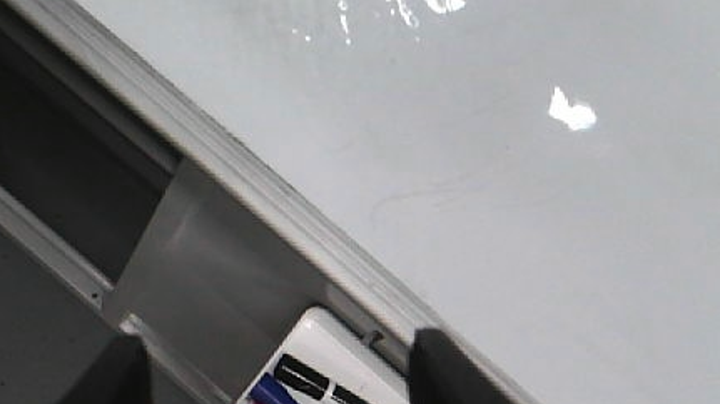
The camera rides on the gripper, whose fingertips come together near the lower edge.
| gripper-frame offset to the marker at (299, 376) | right: 0.012m; down: 0.208m; forward: 0.302m |
